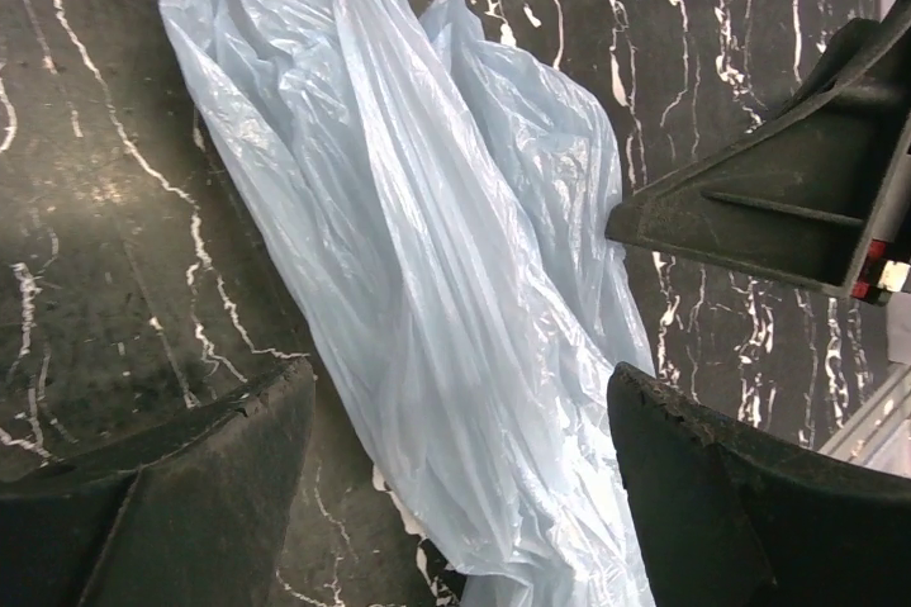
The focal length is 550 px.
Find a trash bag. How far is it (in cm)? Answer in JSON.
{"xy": [416, 150], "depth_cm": 16.4}
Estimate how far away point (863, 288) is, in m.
0.183
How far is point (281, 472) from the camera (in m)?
0.123
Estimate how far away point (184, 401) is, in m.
0.188
